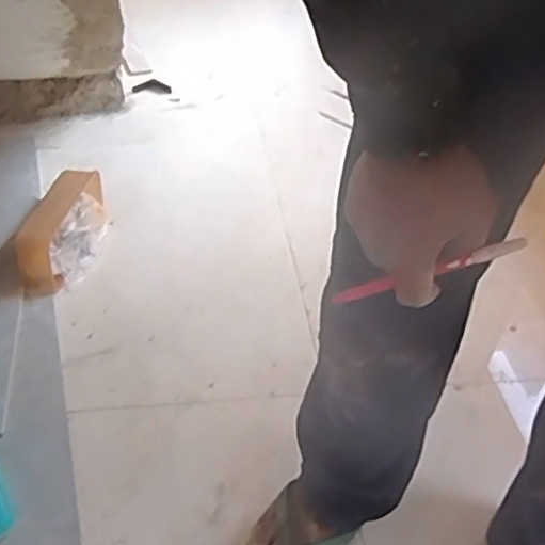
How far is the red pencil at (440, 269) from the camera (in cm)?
50.7
